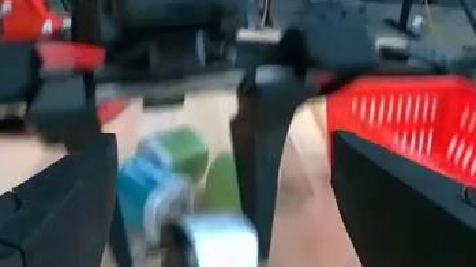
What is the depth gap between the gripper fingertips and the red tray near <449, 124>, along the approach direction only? 0.182 m
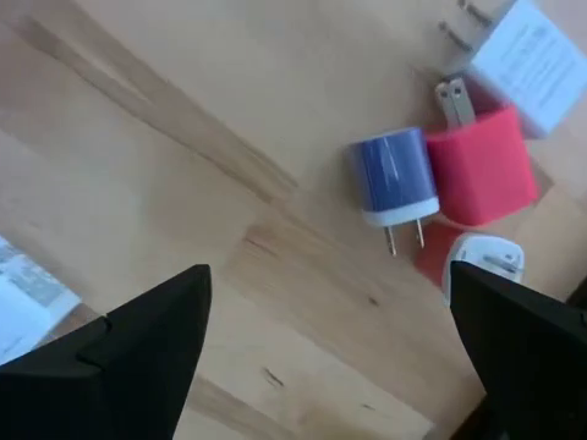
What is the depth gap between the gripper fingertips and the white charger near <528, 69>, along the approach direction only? 0.071 m
